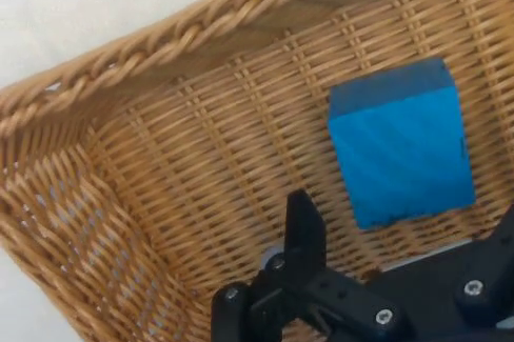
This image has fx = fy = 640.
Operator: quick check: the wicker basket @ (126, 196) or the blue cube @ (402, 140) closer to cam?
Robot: the blue cube
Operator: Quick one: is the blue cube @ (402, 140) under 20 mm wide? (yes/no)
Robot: no
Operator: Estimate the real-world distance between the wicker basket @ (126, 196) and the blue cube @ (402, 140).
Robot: about 150 mm
